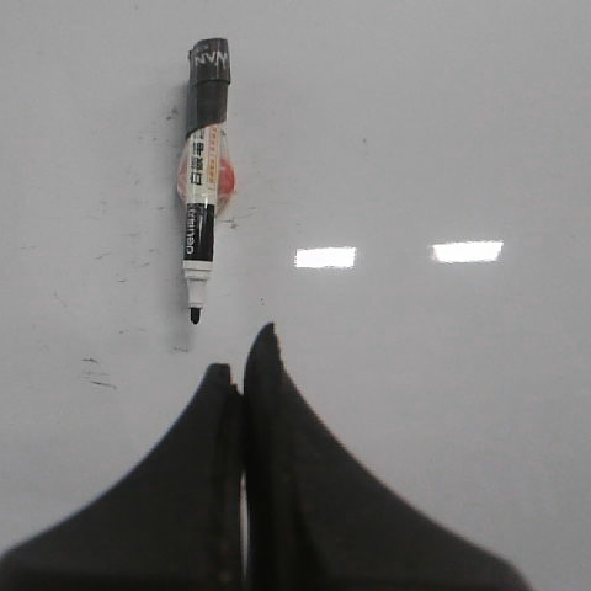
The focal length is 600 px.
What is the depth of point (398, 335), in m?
0.31
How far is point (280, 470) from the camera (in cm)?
8.5
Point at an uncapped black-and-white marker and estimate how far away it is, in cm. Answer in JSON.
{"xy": [201, 172], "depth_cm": 29.4}
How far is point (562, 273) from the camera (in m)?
0.31
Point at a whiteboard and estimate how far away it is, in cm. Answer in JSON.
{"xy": [469, 123], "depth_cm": 31.9}
